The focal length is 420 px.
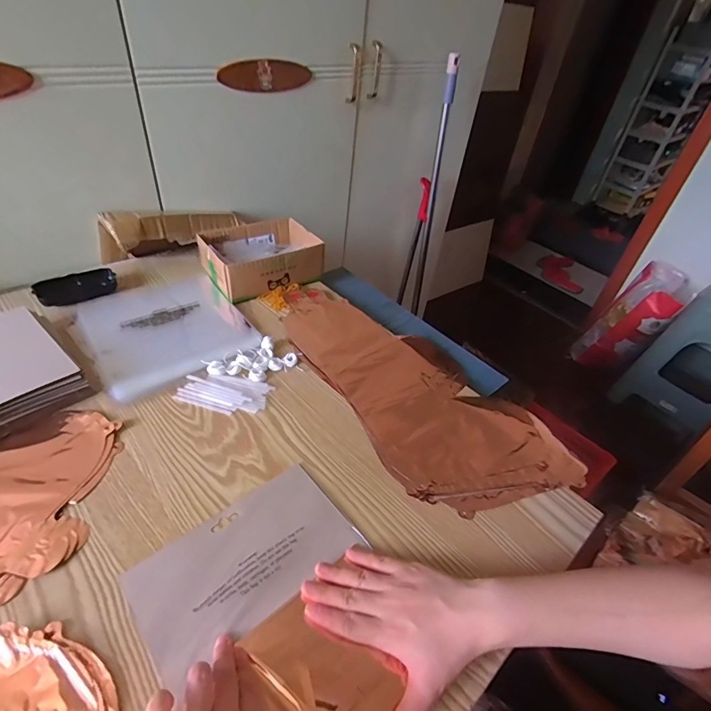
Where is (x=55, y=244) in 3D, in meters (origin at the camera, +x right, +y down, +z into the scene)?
(-0.498, -0.183, 0.697)

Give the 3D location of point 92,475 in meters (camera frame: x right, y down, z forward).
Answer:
(-0.278, 0.127, 0.444)

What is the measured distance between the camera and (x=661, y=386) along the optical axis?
5.865ft

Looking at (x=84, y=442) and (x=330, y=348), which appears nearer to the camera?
(x=84, y=442)

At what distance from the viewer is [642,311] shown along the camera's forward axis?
1.828m

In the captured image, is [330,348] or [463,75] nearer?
[330,348]

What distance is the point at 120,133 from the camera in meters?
0.673

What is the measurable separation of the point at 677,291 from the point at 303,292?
2086 millimetres

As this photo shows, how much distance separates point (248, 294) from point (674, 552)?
91.7cm

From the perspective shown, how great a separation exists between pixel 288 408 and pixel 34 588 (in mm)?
294

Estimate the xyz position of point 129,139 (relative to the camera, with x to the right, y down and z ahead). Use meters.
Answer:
(-0.369, -0.354, 0.687)

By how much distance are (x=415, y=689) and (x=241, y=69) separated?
2.977ft

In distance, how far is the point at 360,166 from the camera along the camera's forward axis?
1.156 m

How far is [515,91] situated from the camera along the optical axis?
2354 mm

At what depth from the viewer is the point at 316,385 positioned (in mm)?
578

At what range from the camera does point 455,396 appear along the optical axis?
593 mm

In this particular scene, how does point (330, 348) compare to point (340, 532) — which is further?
point (330, 348)

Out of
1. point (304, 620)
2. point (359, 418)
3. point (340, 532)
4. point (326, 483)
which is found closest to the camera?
point (304, 620)

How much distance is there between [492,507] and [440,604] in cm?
14.8

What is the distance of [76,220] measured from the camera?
0.699 m

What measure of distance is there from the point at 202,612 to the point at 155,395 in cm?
27.3

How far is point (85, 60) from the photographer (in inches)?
23.55

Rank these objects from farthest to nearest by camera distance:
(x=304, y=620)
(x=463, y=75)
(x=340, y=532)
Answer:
(x=463, y=75) → (x=340, y=532) → (x=304, y=620)
